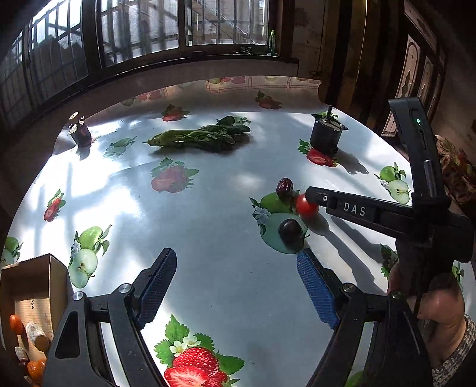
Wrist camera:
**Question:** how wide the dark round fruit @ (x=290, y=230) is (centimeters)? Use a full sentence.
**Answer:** Edge to edge, the dark round fruit @ (x=290, y=230) spans 2.5 centimeters.

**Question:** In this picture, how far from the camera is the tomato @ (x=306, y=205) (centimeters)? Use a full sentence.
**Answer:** The distance from the camera to the tomato @ (x=306, y=205) is 19.6 centimeters.

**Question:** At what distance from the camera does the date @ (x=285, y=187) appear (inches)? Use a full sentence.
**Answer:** The camera sees the date @ (x=285, y=187) at a depth of 9.0 inches.

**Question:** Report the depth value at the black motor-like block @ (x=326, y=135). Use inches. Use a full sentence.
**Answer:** In this image, the depth of the black motor-like block @ (x=326, y=135) is roughly 11.5 inches.

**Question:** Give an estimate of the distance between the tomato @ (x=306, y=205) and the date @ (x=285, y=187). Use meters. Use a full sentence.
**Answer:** Measured point to point, the tomato @ (x=306, y=205) and the date @ (x=285, y=187) are 0.043 meters apart.

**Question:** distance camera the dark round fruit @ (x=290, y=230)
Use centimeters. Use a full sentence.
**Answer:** The camera is separated from the dark round fruit @ (x=290, y=230) by 18.6 centimeters.

